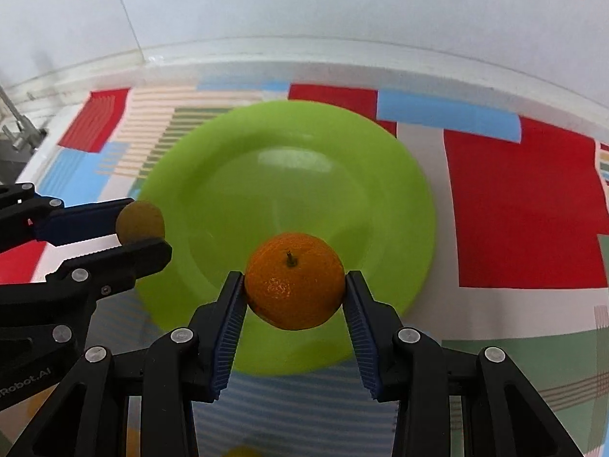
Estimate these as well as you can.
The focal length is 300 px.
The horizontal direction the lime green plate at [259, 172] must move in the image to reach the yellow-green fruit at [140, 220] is left.
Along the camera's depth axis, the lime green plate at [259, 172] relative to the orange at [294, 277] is farther.
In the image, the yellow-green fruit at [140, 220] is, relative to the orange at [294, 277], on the left.
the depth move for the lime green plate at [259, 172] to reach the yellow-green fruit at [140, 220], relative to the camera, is closer
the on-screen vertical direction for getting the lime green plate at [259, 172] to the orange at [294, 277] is down
